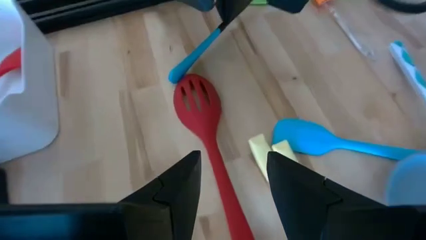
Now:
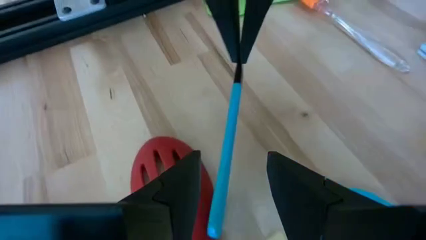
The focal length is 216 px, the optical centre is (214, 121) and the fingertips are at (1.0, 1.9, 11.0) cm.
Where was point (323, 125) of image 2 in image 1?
[305, 86]
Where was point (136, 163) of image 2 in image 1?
[178, 85]
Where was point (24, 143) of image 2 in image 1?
[117, 71]
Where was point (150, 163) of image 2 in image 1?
[187, 87]
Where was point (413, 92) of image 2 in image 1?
[372, 74]
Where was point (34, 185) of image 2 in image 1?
[125, 96]
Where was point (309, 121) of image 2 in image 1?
[296, 82]
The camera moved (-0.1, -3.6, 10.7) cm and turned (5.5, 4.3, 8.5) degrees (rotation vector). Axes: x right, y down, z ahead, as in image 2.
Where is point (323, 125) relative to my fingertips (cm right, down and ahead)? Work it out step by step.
Match in image 1: (305, 86)
Lens distortion: small
Corrected for the turn = (305, 86) rotated by (-5.5, -4.3, -8.5) degrees = (281, 96)
Parallax in x = 281 - 323 = -42 px
Pixels from centre = 281 - 214 = 67 px
Depth = (focal length * move right - pixels from centre * move ahead) / parallax = (216 * (-0.1) - 67 * 10.7) / (-42) = (-21.6 - 716.9) / (-42) = -738.5 / (-42) = 17.6 cm
Right of the camera = (x - centre x) * depth / focal length = (323 - 214) * 17.6 / 216 = 8.9 cm
Down from the camera = (y - centre y) * depth / focal length = (125 - 121) * 17.6 / 216 = 0.3 cm
Offset = (right, down, depth) - fingertips = (8.9, 0.3, 17.6) - (1.0, 1.9, 11.0) = (7.9, -1.6, 6.6) cm
Is that point where the fingertips would close? no
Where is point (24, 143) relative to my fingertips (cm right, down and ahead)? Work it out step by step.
Match in image 1: (117, 71)
Lens distortion: small
Corrected for the turn = (117, 71) rotated by (-5.5, -4.3, -8.5) degrees = (93, 107)
Parallax in x = 93 - 24 = 69 px
Pixels from centre = 93 - 214 = -121 px
Depth = (focal length * move right - pixels from centre * move ahead) / parallax = (216 * (-0.1) - (-121) * 10.7) / 69 = (-21.6 - (-1294.7)) / 69 = 1273.1 / 69 = 18.5 cm
Right of the camera ≈ -16.5 cm
Down from the camera ≈ 1.8 cm
Offset = (right, down, depth) - fingertips = (-16.5, 1.8, 18.5) - (1.0, 1.9, 11.0) = (-17.5, -0.1, 7.5) cm
Is that point where the fingertips would close? no
